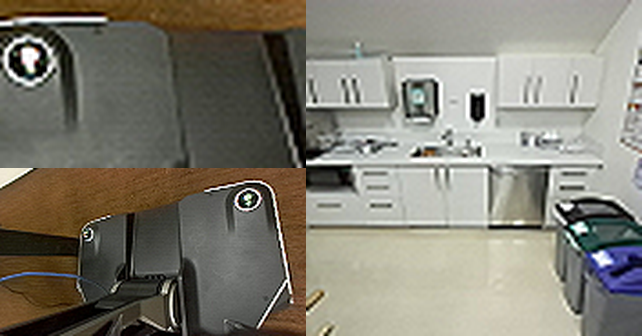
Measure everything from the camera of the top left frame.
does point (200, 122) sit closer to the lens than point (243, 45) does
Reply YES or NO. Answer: YES.
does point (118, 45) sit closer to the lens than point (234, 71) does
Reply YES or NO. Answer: YES.
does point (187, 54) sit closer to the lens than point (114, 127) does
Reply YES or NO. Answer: NO.
